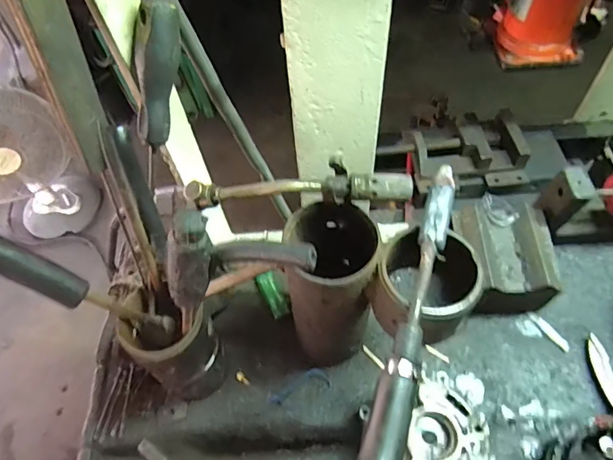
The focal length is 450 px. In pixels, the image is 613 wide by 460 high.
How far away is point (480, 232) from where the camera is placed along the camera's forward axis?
546 mm

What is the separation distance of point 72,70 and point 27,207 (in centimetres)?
173.2

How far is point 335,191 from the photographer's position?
39.4 cm

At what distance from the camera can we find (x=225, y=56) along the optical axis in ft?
6.15

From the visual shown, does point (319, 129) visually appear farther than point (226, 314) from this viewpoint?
Yes

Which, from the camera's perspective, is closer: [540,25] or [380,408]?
[380,408]

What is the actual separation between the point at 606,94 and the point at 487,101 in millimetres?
888

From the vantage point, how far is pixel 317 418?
21.27 inches

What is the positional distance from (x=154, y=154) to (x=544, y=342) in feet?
1.68

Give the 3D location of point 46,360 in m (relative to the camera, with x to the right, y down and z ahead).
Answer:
(-0.836, 0.420, 1.466)

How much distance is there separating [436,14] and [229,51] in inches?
35.69

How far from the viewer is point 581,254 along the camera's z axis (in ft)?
2.05

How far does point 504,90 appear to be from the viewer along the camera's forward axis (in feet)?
5.80

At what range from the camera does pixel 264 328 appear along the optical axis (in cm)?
59.6

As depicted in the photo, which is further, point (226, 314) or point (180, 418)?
point (226, 314)

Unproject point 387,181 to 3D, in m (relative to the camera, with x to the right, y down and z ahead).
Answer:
(0.073, -0.044, 0.401)

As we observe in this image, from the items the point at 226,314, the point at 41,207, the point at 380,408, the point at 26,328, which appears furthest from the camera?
the point at 41,207

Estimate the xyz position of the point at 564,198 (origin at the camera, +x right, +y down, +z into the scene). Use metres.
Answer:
(0.309, -0.038, 0.531)

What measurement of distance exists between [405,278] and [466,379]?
5.88 inches

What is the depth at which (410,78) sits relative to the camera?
2.11 metres

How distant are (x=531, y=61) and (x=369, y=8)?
1.038ft

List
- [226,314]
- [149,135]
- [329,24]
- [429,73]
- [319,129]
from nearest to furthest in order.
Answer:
[149,135]
[329,24]
[226,314]
[319,129]
[429,73]

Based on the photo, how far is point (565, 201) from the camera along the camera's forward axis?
0.53m
